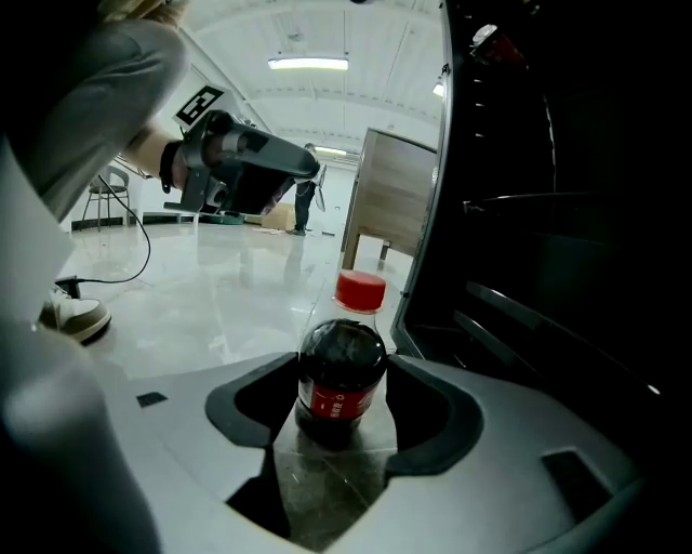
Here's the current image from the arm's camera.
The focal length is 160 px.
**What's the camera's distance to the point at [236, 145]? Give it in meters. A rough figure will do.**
0.12

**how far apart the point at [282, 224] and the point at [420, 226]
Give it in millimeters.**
3341

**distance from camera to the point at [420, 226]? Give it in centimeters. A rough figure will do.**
83

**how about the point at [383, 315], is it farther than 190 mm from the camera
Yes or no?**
yes

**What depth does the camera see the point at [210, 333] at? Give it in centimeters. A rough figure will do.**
21

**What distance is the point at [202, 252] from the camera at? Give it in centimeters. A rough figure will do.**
63

